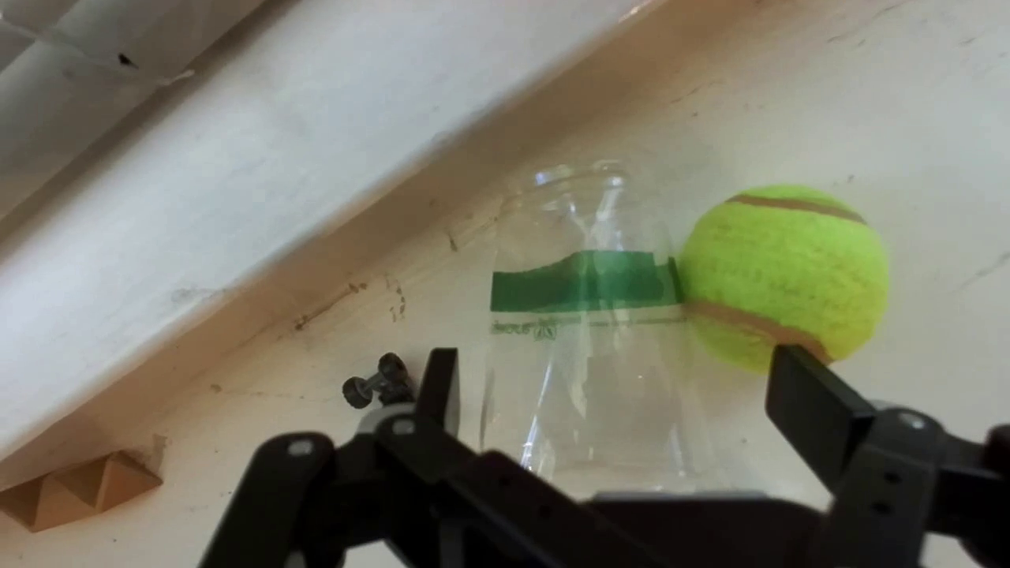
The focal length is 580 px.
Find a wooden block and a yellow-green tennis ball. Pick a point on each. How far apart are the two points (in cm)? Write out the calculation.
Wooden block: pixel (92, 486), depth ≈ 25.1 cm
Yellow-green tennis ball: pixel (783, 259), depth ≈ 16.3 cm
Offset across the image ≈ 27.4 cm
Depth offset = 25.1 - 16.3 = 8.8 cm
Straight-line distance = √(offset across the image² + depth offset²) = √(27.4² + 8.8²) = 28.8 cm
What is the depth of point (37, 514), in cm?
25.0
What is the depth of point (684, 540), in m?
0.087
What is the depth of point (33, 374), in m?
0.181
